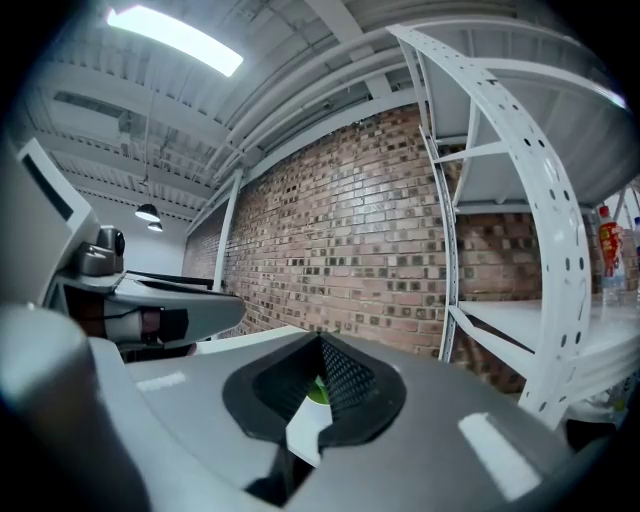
what depth is the point at (391,181) at
Use cm. Digits only.
75.0
For the point at (449,298) and the point at (355,157), whose distance to the camera is larger?
point at (355,157)
distance from camera to the point at (428,325) in cm? Digits only.
54.6
